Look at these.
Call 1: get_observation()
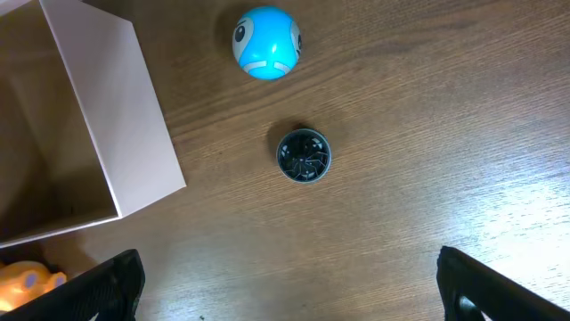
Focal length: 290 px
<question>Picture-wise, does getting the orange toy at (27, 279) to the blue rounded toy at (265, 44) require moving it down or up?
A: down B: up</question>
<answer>B</answer>
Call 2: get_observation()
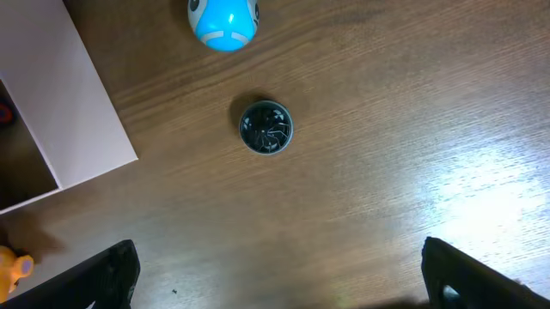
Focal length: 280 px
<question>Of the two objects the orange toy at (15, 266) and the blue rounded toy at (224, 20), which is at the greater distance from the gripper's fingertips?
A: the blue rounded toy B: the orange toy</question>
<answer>B</answer>
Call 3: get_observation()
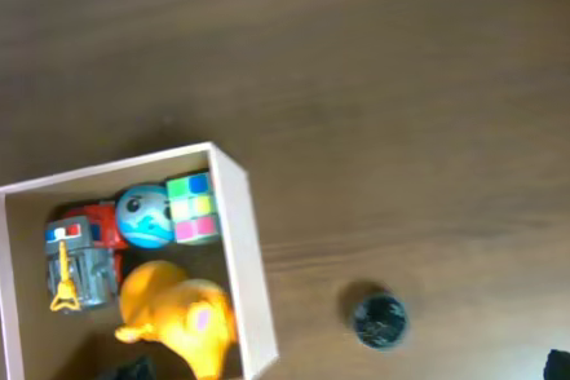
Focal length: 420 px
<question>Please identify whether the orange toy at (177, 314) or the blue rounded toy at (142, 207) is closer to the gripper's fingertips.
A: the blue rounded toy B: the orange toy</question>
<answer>B</answer>
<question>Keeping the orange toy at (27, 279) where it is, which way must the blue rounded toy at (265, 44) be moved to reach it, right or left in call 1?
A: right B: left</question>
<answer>B</answer>
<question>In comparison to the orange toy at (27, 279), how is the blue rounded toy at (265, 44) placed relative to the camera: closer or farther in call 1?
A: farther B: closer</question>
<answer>B</answer>
